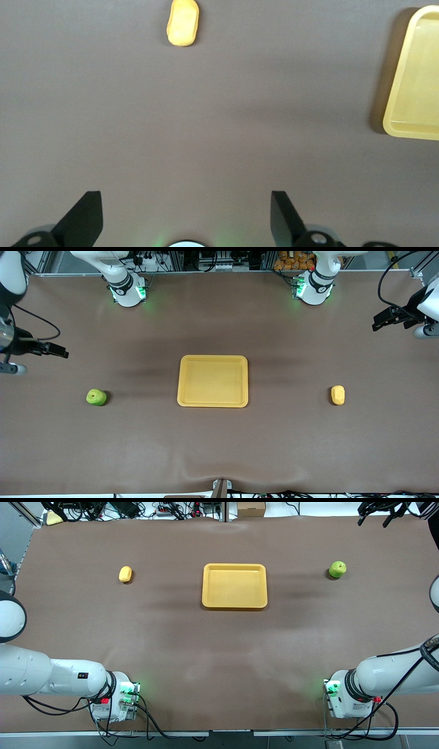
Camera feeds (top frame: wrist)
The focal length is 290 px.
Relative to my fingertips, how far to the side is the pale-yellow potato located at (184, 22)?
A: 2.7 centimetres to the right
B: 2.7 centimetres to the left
B
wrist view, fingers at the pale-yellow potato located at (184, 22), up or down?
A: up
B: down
A
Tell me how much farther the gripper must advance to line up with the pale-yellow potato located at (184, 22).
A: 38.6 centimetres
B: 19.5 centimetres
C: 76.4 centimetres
A
